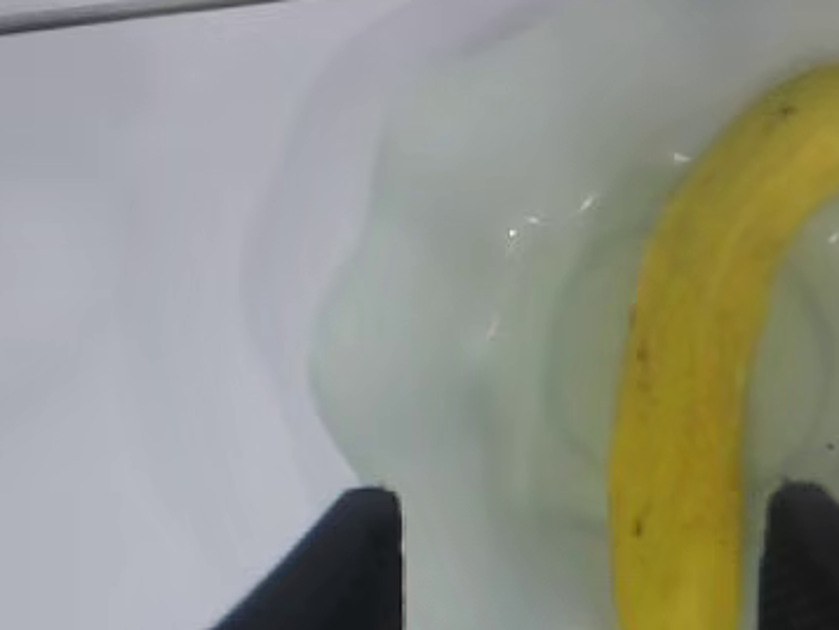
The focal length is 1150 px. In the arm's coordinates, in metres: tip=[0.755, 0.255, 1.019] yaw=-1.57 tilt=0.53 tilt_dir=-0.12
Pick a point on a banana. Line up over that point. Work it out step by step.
Banana: pixel (809, 137)
Where the gripper would land: (521, 489)
Error right in the image ≈ 0.079 m
Error up in the image ≈ 0.100 m
Image right, in the arm's axes = (cos(yaw), sin(yaw)) = (cos(-1.57), sin(-1.57)) = (0.001, -1.000)
Image up, in the arm's axes = (-sin(yaw), cos(yaw)) = (1.000, 0.001)
Move = error right × image right + error up × image up = 0.079 × (0.001, -1.000) + 0.100 × (1.000, 0.001) = (0.100, -0.079) m
New position = tip + move = (0.755, 0.255) + (0.100, -0.079) = (0.855, 0.176) m
Distance to move = √(0.100² + (-0.079)²) = 0.127 m
Lined up before moving (within 0.02 m)? 0.127 ≥ 0.02, so no
